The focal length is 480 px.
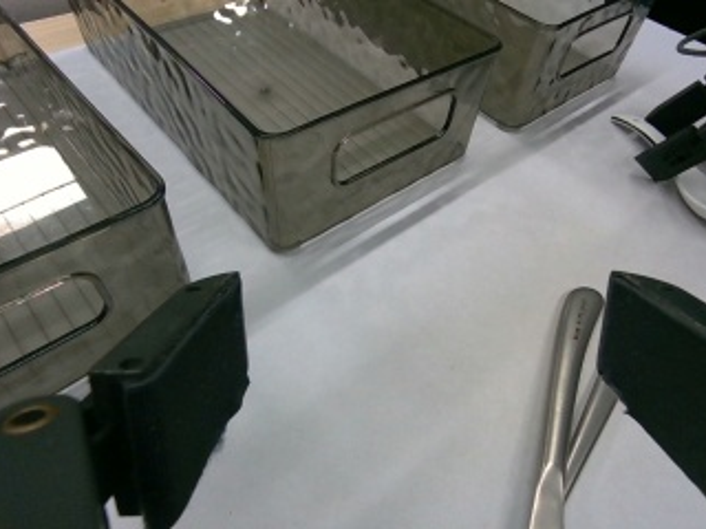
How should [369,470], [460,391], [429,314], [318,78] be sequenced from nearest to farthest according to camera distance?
[369,470] → [460,391] → [429,314] → [318,78]

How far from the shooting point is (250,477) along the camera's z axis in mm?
185

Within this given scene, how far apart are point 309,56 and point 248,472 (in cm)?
30.5

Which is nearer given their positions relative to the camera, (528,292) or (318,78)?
(528,292)

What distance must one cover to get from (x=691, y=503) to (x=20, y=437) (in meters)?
0.229

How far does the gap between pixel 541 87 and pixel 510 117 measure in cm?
2.8

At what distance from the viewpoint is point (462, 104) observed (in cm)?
26.4

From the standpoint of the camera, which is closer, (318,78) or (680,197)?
(680,197)

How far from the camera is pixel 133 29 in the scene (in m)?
0.254

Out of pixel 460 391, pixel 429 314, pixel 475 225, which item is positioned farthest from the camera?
pixel 475 225

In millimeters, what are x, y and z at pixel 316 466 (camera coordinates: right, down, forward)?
(-14, 79, 188)

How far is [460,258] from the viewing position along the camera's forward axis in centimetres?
25.7

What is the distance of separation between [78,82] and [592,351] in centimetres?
36.4

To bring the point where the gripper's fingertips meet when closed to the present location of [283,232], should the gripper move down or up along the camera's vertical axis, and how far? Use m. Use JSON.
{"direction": "up", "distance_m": 0.022}

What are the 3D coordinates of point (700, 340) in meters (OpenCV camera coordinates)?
(0.053, 0.012, 0.069)

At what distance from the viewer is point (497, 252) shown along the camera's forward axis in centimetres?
26.1

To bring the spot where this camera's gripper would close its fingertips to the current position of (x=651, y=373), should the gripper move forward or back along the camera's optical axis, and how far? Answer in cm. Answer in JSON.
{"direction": "back", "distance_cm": 3.2}

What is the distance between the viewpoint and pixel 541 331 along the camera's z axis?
231mm

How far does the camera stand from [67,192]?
10.54 inches

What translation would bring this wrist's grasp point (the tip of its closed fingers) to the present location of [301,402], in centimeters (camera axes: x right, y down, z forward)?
(-4.0, 5.2, 9.2)

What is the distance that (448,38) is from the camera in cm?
27.9

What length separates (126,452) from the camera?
66mm

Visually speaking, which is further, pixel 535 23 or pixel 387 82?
pixel 387 82

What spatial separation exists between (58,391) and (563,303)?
0.769ft

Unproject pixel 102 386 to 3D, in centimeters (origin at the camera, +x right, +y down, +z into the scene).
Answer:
(-3.3, 1.6, 6.5)

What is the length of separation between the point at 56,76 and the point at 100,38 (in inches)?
5.05

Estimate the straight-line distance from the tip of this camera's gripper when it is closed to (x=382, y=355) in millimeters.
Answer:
113
